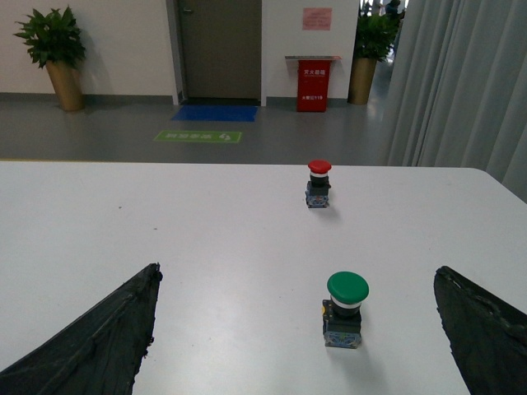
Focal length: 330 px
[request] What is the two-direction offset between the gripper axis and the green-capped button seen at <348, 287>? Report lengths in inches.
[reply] 2.6 in to the right; 5.7 in down
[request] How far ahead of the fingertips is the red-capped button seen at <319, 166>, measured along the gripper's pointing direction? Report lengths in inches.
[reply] 16.1 in
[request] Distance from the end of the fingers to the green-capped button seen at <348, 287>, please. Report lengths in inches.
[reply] 8.3 in
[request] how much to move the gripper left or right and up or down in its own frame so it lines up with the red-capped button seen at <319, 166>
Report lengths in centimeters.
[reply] 7.8 cm to the right; 14.6 cm down
